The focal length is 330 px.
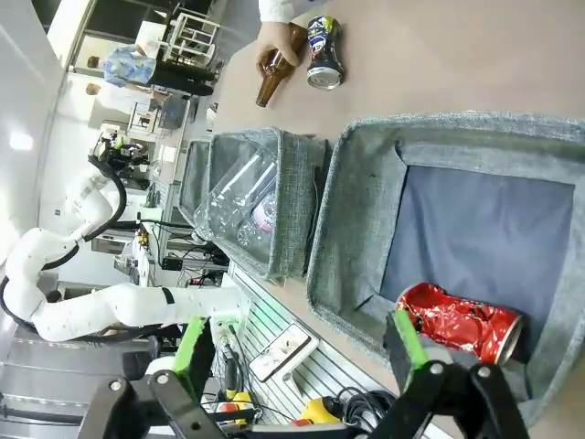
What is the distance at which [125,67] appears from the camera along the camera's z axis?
3.21m

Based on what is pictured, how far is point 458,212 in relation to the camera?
0.31 meters

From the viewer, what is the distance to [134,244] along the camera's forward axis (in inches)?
105.12

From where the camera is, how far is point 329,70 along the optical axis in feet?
1.56

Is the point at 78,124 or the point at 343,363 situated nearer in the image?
the point at 343,363

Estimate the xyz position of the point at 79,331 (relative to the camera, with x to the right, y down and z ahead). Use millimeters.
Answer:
(-574, 284, 728)

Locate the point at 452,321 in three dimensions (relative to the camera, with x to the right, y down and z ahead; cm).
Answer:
(13.9, 8.3, 25.5)

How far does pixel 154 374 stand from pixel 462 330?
0.802 feet

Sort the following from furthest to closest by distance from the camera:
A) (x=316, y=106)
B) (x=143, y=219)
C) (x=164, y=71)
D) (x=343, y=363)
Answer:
(x=164, y=71) → (x=143, y=219) → (x=343, y=363) → (x=316, y=106)

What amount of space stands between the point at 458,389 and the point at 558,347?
192 mm

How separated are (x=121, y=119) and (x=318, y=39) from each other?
5052mm

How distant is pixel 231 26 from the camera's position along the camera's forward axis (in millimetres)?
3870

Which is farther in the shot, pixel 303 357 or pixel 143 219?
pixel 143 219

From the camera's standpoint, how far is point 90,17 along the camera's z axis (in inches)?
148.56

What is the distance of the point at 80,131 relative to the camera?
4.26 metres

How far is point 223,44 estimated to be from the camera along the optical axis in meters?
4.00

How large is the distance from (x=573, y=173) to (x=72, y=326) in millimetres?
1015

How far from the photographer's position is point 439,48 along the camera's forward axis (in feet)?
1.12

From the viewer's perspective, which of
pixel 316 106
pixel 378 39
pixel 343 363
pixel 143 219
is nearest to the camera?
pixel 378 39

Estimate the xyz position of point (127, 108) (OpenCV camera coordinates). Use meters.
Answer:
(-2.263, -1.618, 3.930)

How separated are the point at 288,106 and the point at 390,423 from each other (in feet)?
2.09

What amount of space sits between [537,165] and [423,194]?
13.5cm

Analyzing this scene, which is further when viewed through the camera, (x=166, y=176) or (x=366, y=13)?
(x=166, y=176)
